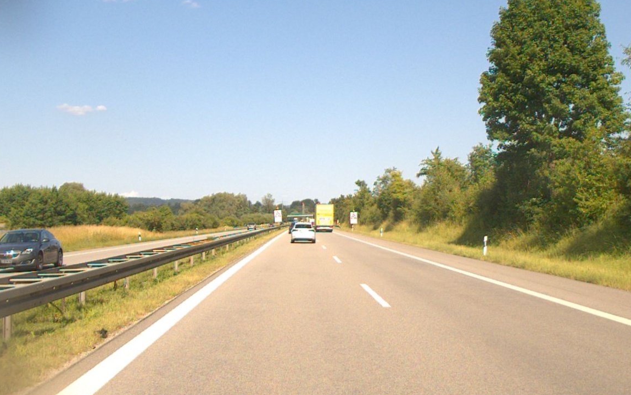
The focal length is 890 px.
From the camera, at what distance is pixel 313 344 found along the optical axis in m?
11.0

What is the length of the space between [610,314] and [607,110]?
31.7 meters

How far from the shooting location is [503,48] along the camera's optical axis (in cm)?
4600

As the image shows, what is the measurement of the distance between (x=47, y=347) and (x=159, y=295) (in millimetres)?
6882

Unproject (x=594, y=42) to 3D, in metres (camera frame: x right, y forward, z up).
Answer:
(14.07, 44.88, 7.45)

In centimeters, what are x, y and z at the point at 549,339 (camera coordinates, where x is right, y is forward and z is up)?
(311, 1175, -180)

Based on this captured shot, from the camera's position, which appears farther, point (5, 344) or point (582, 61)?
point (582, 61)

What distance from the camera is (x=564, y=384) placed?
8469 mm

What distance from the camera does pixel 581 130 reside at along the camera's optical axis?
1784 inches

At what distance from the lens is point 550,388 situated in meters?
8.14

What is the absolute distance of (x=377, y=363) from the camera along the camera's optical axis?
9.44 m

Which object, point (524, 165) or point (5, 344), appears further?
point (524, 165)

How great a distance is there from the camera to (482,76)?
4676 cm

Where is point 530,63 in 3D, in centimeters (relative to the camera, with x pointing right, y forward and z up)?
(1084, 4482, 643)

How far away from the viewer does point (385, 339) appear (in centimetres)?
1171

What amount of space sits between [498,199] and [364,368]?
4822cm

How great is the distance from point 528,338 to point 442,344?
139 centimetres

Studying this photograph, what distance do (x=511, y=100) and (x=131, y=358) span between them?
39.6 metres

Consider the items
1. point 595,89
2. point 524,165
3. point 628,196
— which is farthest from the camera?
point 524,165

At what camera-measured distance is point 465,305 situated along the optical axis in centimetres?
1639

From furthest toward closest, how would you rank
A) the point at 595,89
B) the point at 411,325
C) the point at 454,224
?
the point at 454,224 → the point at 595,89 → the point at 411,325

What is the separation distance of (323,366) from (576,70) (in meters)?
38.7
